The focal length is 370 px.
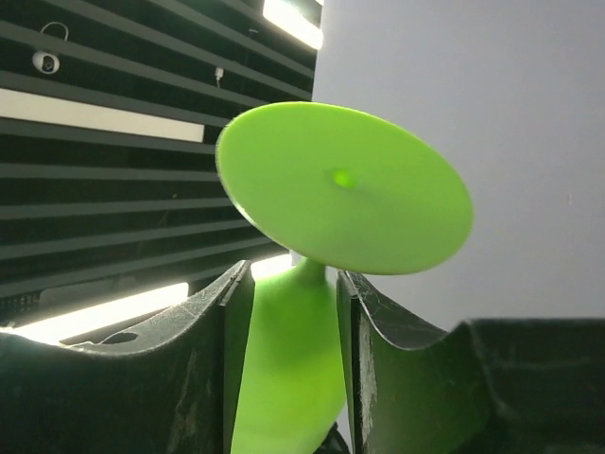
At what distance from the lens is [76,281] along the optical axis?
163.0 cm

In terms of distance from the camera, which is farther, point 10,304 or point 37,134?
point 10,304

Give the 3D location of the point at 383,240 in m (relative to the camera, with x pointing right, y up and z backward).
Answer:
(0.024, -0.005, -0.123)

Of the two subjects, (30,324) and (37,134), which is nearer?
(37,134)

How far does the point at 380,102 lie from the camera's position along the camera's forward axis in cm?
57.8

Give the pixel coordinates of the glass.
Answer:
[340,189]

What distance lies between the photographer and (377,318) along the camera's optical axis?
0.290 ft

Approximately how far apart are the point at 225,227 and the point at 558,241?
2029 mm

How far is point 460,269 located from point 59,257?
5.409ft

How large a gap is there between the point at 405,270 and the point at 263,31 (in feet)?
7.700

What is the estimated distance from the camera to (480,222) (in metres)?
0.524

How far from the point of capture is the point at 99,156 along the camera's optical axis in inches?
61.84

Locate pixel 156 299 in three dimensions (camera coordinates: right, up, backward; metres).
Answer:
(-0.821, -0.401, -1.984)

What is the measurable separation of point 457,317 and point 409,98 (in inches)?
13.24

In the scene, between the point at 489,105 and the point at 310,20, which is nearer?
the point at 489,105

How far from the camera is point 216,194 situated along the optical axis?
87.23 inches

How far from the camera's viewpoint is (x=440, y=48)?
1.697ft

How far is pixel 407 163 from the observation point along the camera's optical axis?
0.143 metres
